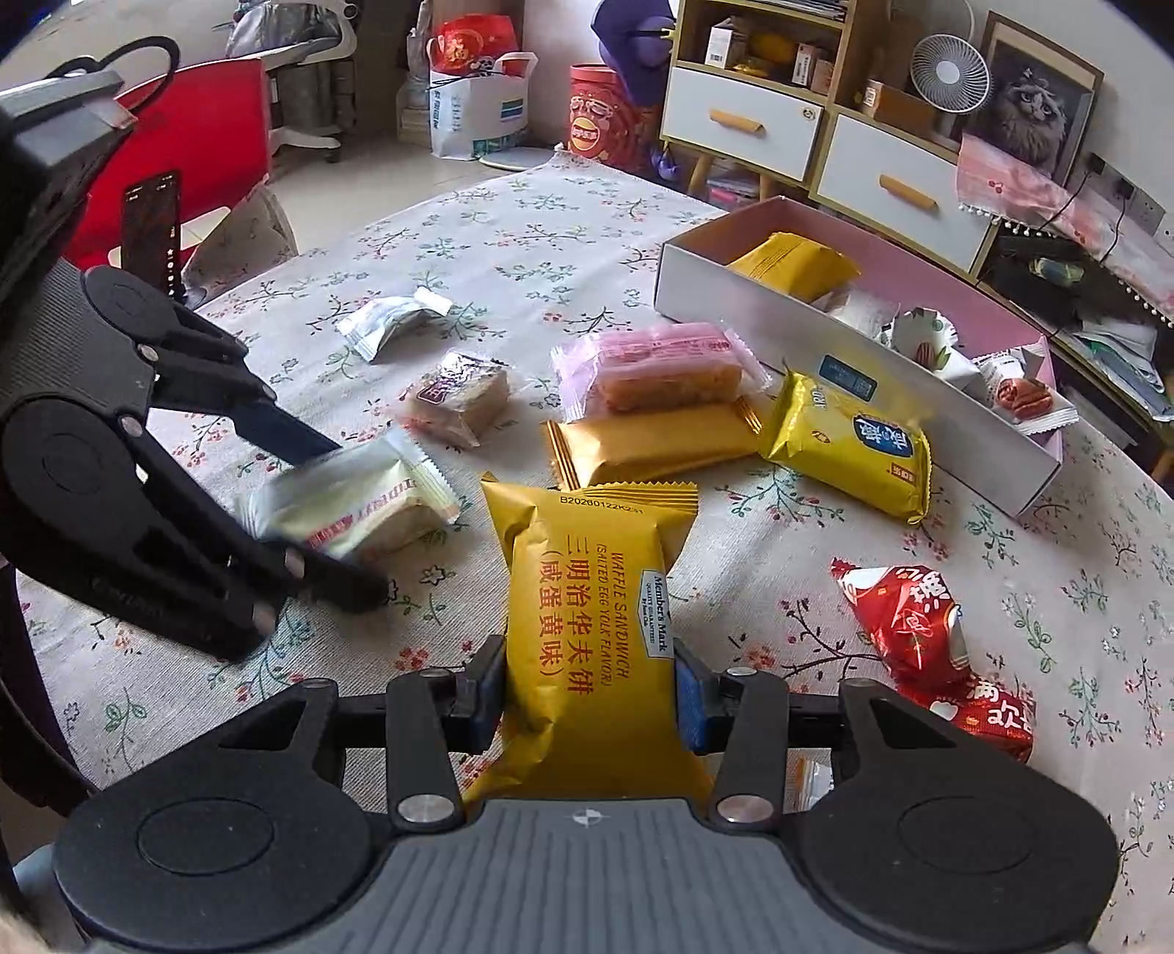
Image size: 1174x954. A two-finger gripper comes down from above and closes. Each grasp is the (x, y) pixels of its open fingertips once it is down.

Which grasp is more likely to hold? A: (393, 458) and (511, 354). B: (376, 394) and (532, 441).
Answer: B

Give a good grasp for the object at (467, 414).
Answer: [[365, 413], [550, 390]]

